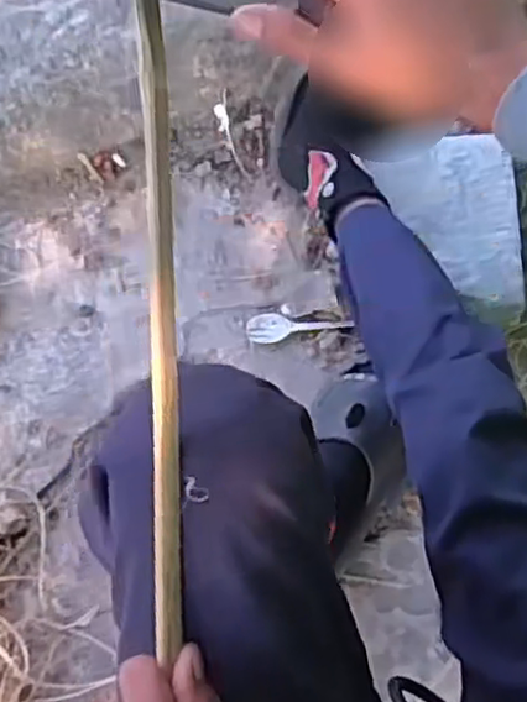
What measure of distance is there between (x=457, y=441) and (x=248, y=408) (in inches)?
10.06

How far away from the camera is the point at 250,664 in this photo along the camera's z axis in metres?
0.43

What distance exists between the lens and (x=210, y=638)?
424 millimetres

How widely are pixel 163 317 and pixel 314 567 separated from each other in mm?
156

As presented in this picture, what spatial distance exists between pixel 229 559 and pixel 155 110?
23.0cm

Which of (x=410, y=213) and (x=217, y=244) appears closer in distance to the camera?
(x=410, y=213)

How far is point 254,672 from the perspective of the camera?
42.7cm

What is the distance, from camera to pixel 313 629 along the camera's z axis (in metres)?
0.44

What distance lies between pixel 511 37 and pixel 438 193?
22.67 inches

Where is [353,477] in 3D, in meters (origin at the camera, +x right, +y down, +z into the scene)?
(0.104, 0.139, 0.920)

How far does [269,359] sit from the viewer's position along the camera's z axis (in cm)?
104.2

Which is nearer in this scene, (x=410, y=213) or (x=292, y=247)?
(x=410, y=213)

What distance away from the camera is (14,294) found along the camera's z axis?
1.12m

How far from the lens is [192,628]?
426 millimetres

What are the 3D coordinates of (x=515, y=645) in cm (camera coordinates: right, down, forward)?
(18.8, 21.6, 60.0)

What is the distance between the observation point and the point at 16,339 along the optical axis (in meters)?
1.10

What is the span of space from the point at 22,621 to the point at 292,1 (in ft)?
2.57

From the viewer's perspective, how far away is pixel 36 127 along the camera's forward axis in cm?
113.4

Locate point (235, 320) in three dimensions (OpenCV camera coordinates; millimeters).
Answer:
(-31, -41, 1055)

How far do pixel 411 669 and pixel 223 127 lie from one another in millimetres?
722

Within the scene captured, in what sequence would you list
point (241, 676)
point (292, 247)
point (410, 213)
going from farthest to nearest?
1. point (292, 247)
2. point (410, 213)
3. point (241, 676)

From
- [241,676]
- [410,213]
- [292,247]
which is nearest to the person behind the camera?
[241,676]
